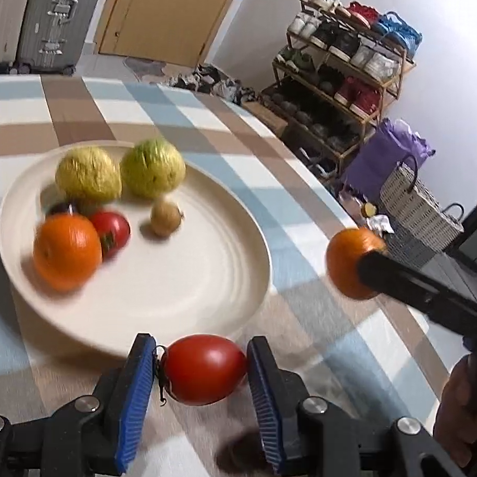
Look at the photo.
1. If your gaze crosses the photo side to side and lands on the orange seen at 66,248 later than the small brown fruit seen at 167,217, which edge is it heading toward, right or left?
left
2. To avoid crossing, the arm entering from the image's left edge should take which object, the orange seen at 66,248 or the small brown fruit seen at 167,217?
the orange
